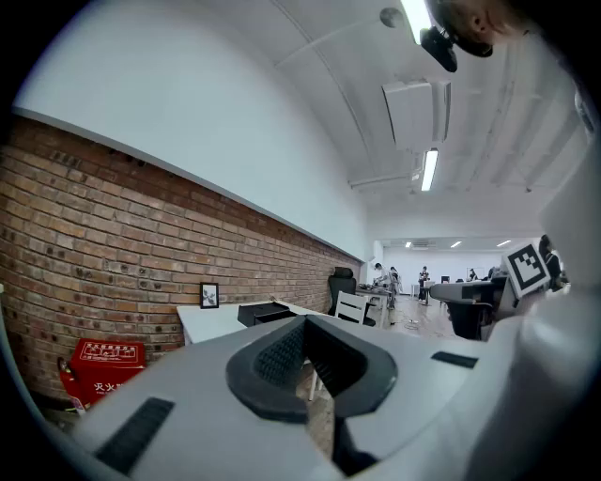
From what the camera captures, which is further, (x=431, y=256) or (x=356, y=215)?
(x=431, y=256)

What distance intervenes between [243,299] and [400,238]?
3645mm

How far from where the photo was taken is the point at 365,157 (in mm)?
2224

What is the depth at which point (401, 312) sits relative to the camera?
322.6 cm

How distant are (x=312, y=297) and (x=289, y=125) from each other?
1.89 metres

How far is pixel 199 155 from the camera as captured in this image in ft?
1.86

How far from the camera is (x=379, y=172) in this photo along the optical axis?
2545mm

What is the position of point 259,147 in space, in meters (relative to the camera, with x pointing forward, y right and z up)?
(0.878, -0.304, 0.683)

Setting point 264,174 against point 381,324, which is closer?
point 264,174

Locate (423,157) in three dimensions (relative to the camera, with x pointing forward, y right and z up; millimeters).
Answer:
(1634, 1914, 1350)

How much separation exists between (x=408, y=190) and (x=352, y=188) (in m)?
1.37

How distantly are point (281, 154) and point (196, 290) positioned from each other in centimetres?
116.0

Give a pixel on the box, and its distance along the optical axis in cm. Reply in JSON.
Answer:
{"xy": [264, 314], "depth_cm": 61.0}

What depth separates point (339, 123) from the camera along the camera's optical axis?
1.67 metres

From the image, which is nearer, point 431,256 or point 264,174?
point 264,174

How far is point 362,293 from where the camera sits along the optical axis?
94.16 inches

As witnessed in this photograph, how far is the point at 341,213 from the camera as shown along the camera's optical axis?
2.12 metres

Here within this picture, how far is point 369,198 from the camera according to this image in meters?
3.53
